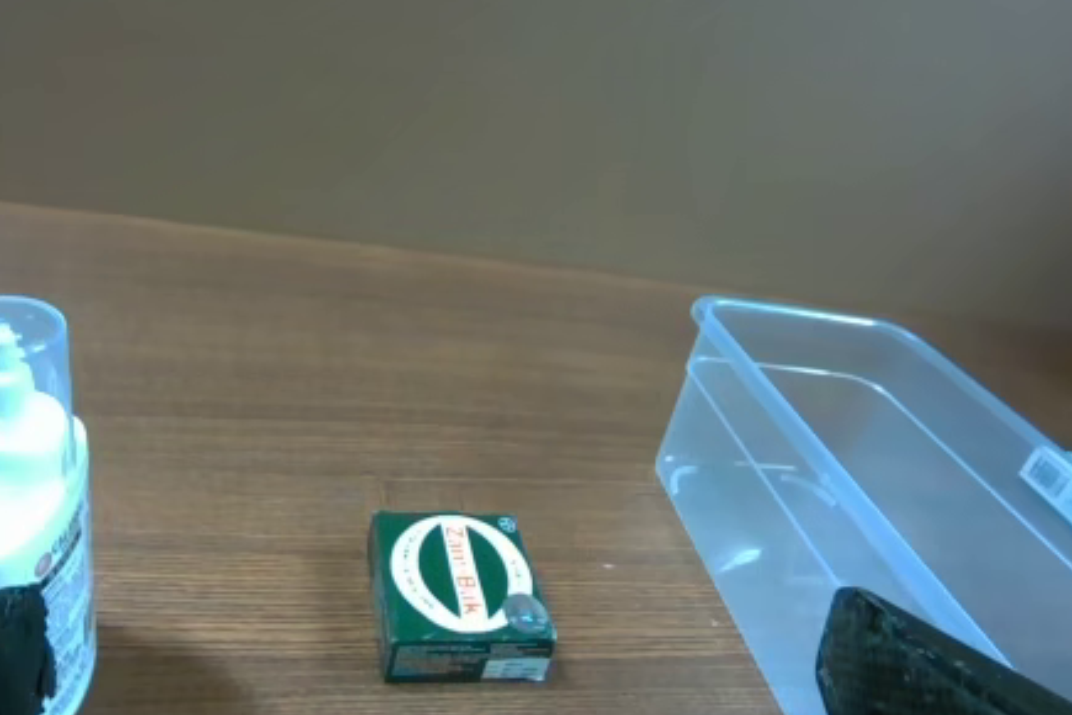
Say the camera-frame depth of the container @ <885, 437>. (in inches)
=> About 17 in.
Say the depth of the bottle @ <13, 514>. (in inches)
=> About 8 in.
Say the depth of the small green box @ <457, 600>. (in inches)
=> About 12 in.
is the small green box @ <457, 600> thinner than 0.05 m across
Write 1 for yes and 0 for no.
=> 0
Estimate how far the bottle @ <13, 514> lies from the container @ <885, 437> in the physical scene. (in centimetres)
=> About 41 cm.
